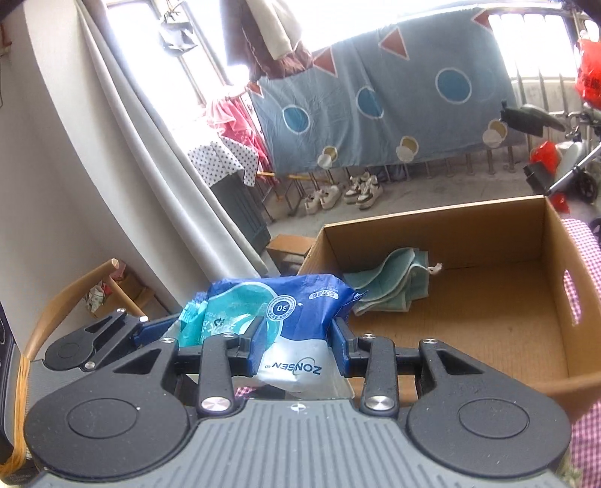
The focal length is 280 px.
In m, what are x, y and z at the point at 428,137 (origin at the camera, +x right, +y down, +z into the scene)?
(0.740, -0.679, 1.388)

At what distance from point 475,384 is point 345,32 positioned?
1.817 m

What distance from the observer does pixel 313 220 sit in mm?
1780

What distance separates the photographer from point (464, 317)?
1.062 feet

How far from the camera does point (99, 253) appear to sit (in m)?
1.224

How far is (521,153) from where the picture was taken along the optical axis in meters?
1.165

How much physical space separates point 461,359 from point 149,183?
1149 mm

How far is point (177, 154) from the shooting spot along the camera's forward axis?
3.478 feet

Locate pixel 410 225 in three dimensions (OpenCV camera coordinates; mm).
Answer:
(160, -44, 381)

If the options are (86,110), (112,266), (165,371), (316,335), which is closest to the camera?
(165,371)

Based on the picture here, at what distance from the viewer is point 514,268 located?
33.0 centimetres

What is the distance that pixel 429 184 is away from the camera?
59.96 inches

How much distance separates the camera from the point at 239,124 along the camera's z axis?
1859 mm

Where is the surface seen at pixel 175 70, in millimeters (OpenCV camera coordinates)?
(-996, -1504, 1755)

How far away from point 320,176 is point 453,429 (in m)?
2.026

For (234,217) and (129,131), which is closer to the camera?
(129,131)

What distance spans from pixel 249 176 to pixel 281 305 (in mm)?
1500

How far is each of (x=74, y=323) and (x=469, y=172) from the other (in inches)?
93.87

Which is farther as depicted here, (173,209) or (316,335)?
(173,209)

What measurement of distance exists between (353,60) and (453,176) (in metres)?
0.906

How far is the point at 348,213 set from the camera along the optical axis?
166.7 centimetres

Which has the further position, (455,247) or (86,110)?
(86,110)

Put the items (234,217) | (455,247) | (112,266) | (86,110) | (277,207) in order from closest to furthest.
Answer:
1. (455,247)
2. (112,266)
3. (86,110)
4. (234,217)
5. (277,207)
